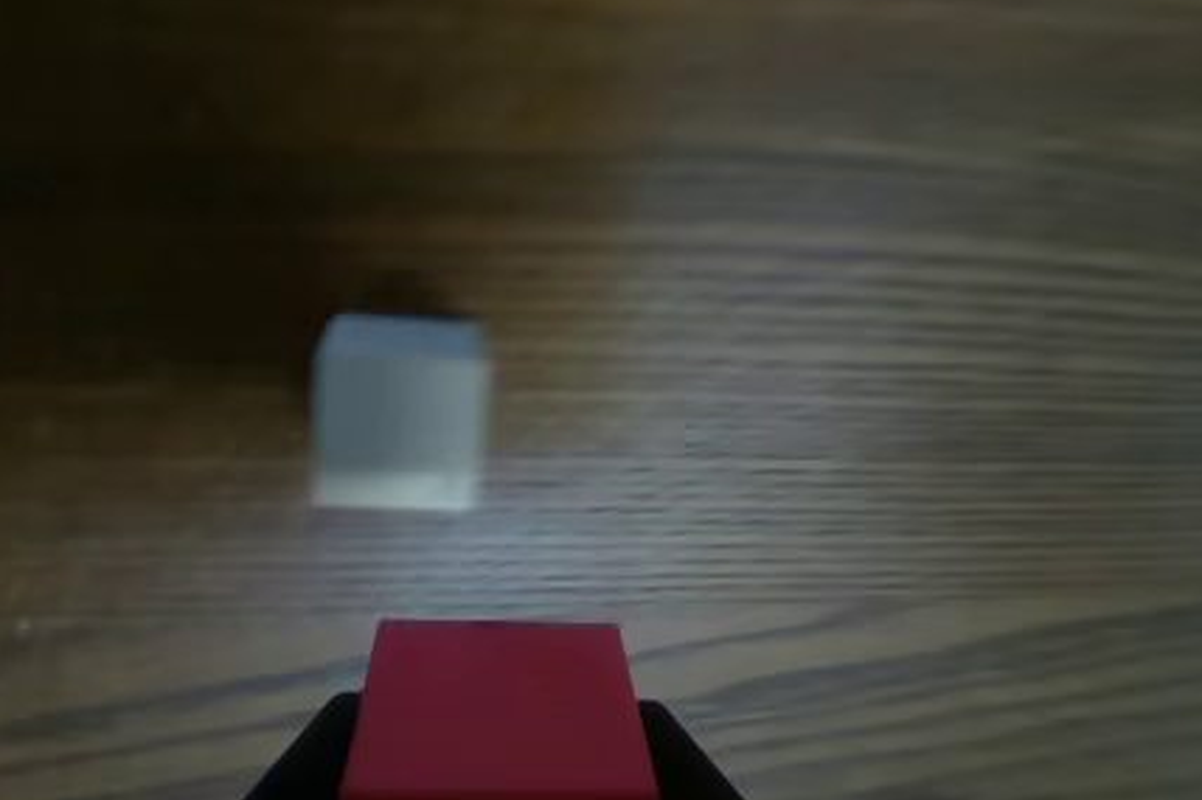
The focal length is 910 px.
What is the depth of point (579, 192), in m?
0.160
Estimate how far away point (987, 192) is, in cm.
16.6
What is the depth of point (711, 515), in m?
0.181
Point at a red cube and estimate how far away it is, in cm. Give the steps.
Location: (495, 798)
Edge pixels: (346, 770), (652, 770)
Span in the image = 652 - 346 = 306 px
Real span ≈ 2.6 cm
Distance = focal length × real span / span in the image = 910 × 2.6 / 306 = 7.7 cm
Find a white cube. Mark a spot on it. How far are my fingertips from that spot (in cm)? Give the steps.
Where the fingertips would meet: at (487, 754), depth ≈ 9.6 cm
White cube: at (403, 377), depth ≈ 14.4 cm
Forward = object depth - fingertip depth = 14.4 - 9.6 = 4.8 cm
Right of the fingertips ≈ -1.3 cm
Down from the fingertips ≈ -4.2 cm
Straight-line distance = √(forward² + right² + down²) = √(4.8² + (-1.3)² + (-4.2)²) = 6.5 cm
